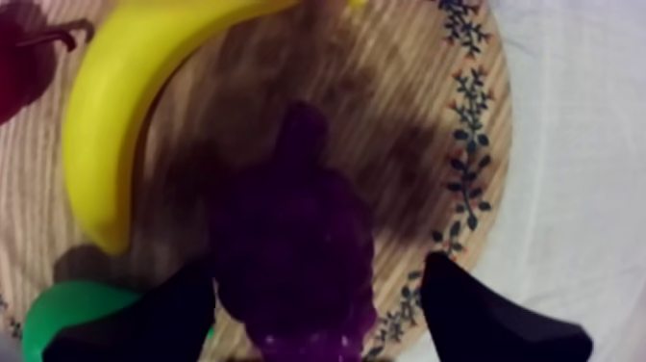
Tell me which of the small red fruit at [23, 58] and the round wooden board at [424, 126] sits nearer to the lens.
the small red fruit
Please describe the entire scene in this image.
A yellow banana, a dark purple bunch of grapes, a green rounded object and a red object with a stem rest on a round surface with a wood-grain look and a leafy vine border. The round surface lies on a white cloth. Two dark gripper fingers extend into view from the bottom edge, on either side of the grapes.
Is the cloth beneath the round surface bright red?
No, the cloth is white.
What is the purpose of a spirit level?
A spirit level is used to check whether a surface is perfectly horizontal or vertical.
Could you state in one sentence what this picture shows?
The picture shows a gripper positioned over a round, wood-patterned surface holding several fruit-like items, including a banana and a purple bunch of grapes.
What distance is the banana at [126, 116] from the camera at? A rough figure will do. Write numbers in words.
eleven centimetres
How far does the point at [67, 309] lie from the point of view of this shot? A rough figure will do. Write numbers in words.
eleven centimetres
